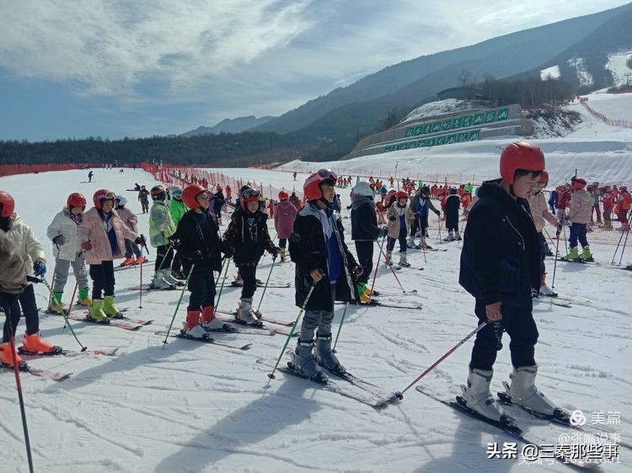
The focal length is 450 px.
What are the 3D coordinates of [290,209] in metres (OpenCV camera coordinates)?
(-0.65, -0.69, 11.45)

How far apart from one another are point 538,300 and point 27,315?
7.22 m

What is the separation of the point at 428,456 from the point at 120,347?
382 cm

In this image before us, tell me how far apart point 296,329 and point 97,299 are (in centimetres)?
286

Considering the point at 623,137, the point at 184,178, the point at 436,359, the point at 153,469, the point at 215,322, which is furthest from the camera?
the point at 623,137

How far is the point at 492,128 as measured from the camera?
2347 inches

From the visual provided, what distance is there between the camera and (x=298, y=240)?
13.5ft

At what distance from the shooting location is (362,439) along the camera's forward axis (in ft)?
10.7

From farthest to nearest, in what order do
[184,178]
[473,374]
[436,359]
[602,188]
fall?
1. [184,178]
2. [602,188]
3. [436,359]
4. [473,374]

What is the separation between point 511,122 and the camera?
192 feet

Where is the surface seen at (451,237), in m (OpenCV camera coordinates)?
(4.53, 0.04, 15.18)

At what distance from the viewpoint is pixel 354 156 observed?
75.2 m

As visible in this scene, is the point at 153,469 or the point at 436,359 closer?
the point at 153,469

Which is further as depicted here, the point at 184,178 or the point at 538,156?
the point at 184,178

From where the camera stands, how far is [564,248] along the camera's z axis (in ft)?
43.8

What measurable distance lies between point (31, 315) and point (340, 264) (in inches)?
131

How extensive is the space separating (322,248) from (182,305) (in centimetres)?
418

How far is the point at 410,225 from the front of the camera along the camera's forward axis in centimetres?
1359

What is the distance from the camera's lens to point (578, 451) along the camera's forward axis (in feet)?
10.0

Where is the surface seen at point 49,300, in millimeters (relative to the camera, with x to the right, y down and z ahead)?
(-4465, 1065, 7590)

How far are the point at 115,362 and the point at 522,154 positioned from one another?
4.41 m

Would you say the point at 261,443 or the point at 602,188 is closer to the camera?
the point at 261,443

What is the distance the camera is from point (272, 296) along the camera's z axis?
26.7 ft
